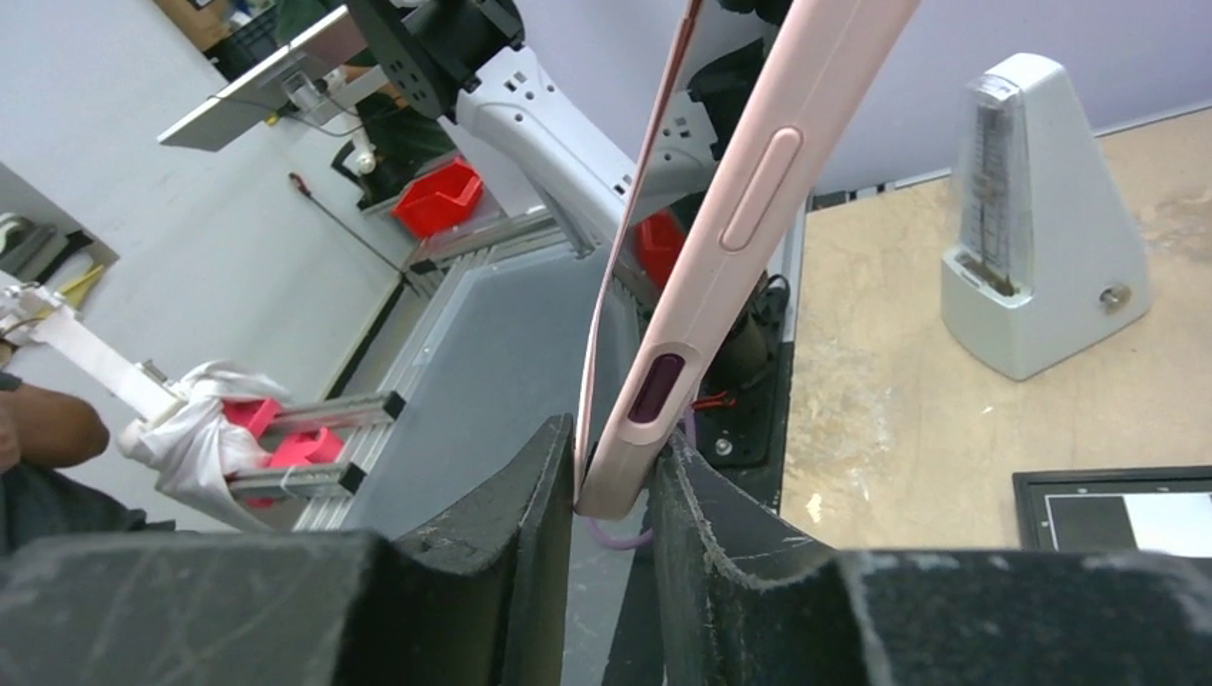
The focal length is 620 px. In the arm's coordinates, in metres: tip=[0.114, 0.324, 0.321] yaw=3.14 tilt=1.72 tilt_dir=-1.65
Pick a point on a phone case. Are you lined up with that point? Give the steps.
Phone case: pixel (743, 215)
Spot straight below the gripper: below the picture
Offset right in the picture ≈ 0.050 m
Offset up in the picture ≈ -0.031 m (measured in the arm's xy plane; from this camera angle, the point appears above the landing spot)
Picture right, in the arm's axes = (cos(yaw), sin(yaw)) = (cos(3.14), sin(3.14)) = (-1.000, 0.002)
Picture up, in the arm's axes = (-sin(yaw), cos(yaw)) = (-0.002, -1.000)
Move = offset right × picture right + offset up × picture up = 0.050 × (-1.000, 0.002) + (-0.031) × (-0.002, -1.000) = (-0.050, 0.031) m
New position = tip + move = (0.114, 0.324) + (-0.050, 0.031) = (0.064, 0.355) m
Distance to move = √((-0.050)² + 0.031²) = 0.059 m
Lined up (within 0.02 m)? 0.059 ≥ 0.02, so no
